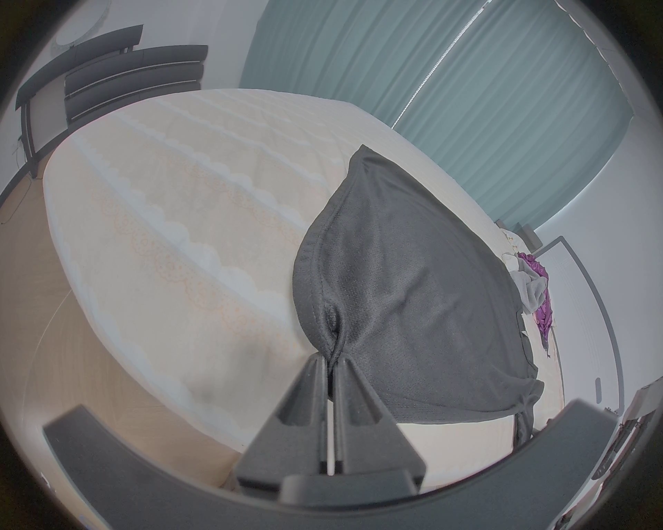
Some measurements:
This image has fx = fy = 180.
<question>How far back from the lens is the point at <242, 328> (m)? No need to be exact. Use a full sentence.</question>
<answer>The point at <242, 328> lies at roughly 0.10 meters from the camera.</answer>
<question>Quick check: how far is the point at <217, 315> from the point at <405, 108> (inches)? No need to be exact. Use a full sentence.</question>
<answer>The vector from the point at <217, 315> to the point at <405, 108> has a length of 67 inches.</answer>
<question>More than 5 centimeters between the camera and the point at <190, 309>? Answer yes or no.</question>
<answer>yes</answer>
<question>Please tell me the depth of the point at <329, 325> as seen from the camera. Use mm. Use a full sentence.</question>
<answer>From the lens, the point at <329, 325> is about 111 millimeters away.</answer>
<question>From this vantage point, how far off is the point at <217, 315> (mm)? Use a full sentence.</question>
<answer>Measured from the camera, the point at <217, 315> is 93 millimeters away.</answer>
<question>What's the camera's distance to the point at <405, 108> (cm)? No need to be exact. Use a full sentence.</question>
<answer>Looking through the camera, the point at <405, 108> is about 105 centimeters away.</answer>
